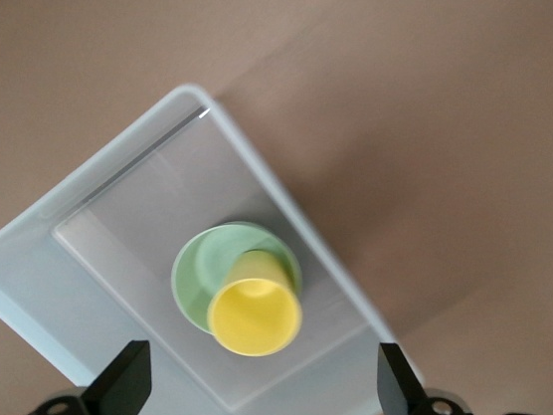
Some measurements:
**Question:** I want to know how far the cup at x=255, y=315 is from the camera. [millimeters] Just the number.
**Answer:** 371

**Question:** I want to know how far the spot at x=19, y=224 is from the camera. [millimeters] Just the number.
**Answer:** 304

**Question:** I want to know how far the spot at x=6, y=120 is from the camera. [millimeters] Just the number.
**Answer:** 371

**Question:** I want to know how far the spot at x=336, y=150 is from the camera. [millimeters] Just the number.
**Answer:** 378

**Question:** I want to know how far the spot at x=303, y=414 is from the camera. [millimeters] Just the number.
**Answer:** 396

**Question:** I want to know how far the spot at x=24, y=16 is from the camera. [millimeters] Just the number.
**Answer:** 345

